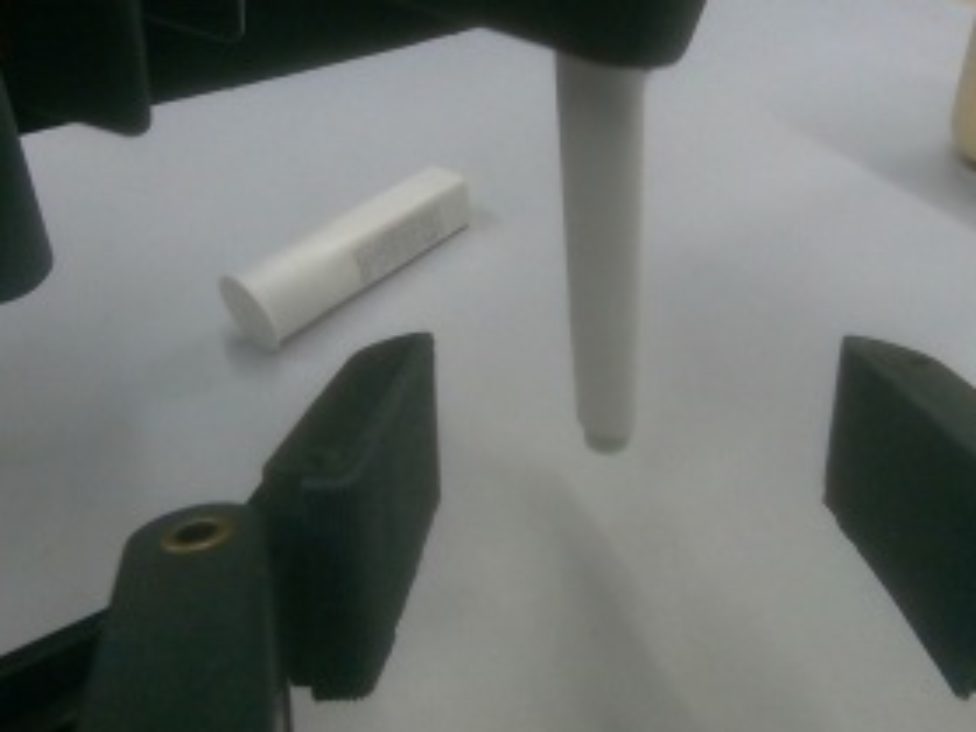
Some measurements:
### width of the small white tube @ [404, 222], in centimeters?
The small white tube @ [404, 222]: about 2.3 cm.

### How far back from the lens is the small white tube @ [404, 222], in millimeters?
About 259 mm.

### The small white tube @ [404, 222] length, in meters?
Around 0.090 m long.

